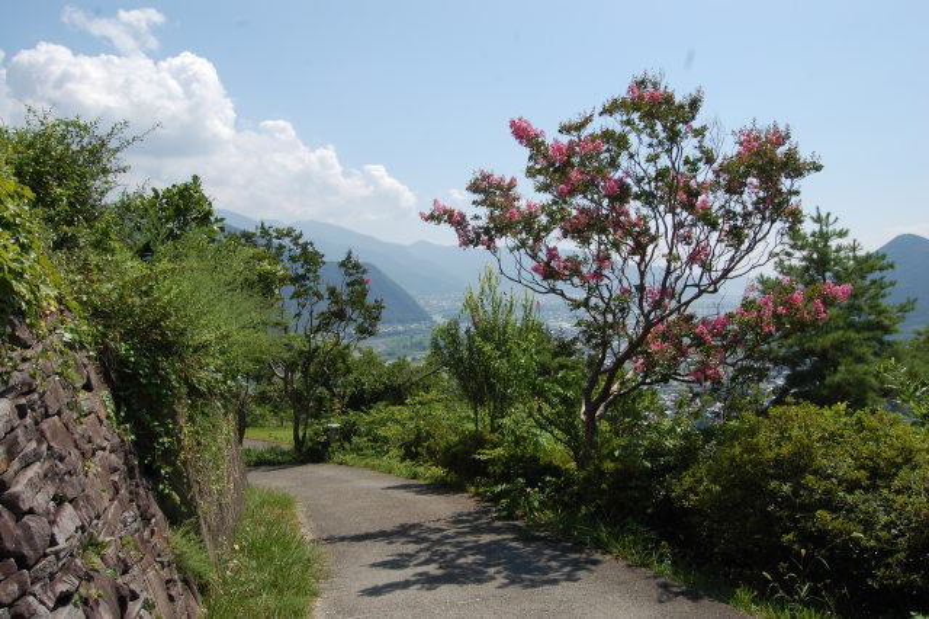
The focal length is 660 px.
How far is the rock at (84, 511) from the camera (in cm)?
332.6
